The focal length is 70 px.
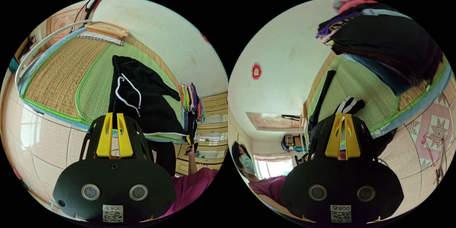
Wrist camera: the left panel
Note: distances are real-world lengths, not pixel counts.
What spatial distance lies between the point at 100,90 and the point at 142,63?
0.53 metres

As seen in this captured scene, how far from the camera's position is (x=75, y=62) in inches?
10.47

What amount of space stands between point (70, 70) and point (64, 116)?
9.68 inches

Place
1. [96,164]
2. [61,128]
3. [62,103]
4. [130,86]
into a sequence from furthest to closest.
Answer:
[61,128], [130,86], [62,103], [96,164]

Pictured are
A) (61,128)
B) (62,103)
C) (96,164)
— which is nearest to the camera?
(96,164)

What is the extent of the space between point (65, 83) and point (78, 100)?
0.12 metres

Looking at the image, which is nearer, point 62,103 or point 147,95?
point 62,103

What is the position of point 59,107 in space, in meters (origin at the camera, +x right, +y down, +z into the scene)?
(-0.241, -0.039, 0.235)

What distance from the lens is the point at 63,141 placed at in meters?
0.74

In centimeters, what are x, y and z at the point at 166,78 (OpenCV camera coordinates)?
(69.1, -51.0, 64.9)

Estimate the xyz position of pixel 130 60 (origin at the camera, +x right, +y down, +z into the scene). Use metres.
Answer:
(0.114, -0.415, 0.386)

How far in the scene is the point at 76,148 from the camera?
79.9 centimetres

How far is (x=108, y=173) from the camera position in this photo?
0.04 metres

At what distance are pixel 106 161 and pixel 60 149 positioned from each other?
1.11m

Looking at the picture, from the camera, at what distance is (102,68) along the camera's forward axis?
326mm

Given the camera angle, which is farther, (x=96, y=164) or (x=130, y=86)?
(x=130, y=86)

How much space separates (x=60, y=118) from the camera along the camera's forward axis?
237 mm

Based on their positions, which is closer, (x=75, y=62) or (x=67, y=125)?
(x=75, y=62)

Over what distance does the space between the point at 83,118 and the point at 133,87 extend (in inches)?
12.33

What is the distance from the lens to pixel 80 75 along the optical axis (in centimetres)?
27.7

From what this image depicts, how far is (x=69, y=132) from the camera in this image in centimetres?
78.2

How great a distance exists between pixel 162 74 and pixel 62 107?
1.02 metres

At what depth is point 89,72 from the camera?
294mm
